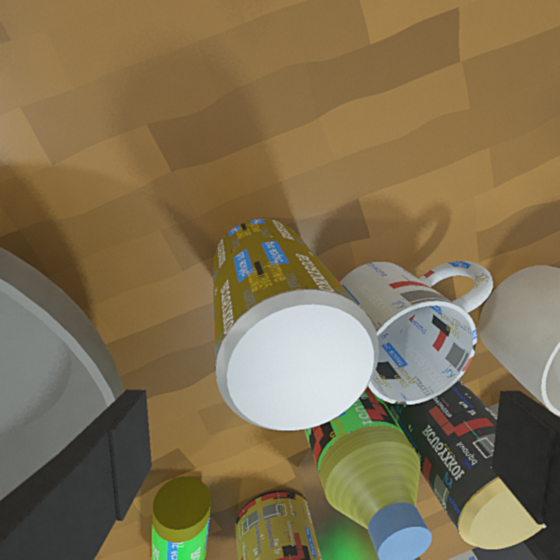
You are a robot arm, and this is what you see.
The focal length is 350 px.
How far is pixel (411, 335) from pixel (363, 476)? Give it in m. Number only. 0.115
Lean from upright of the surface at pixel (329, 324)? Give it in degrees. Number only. 90
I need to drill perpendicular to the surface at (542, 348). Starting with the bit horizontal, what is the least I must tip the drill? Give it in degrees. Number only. 2
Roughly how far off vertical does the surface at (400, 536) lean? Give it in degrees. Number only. 89
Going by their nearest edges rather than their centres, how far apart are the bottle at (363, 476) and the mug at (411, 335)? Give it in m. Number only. 0.013
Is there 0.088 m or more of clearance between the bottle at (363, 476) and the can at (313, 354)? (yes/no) No.
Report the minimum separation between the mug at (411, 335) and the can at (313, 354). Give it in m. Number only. 0.026
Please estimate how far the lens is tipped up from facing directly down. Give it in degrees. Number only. 25
